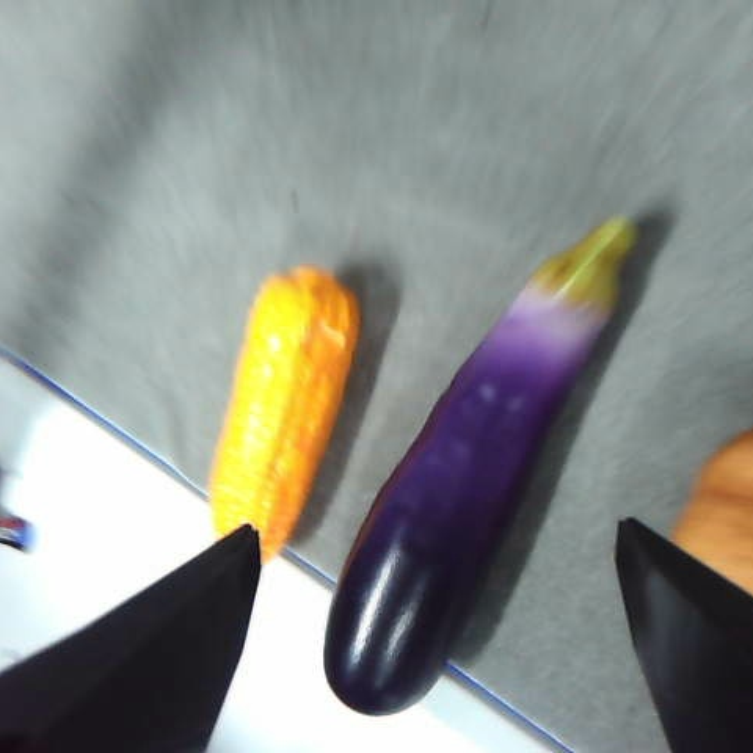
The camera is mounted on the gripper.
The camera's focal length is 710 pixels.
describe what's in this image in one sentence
A toy-looking ear of corn and a long eggplant lie on a grey surface next to a white area with a blue edge, with two dark gripper fingers in the foreground and part of an orange object at the right.
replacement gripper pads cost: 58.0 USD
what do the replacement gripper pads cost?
58.0 USD
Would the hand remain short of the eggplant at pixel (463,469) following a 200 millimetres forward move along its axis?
no
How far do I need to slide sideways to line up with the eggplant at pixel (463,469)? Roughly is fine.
right by 8 millimetres
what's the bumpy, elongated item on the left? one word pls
Corn
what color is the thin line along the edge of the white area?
Blue
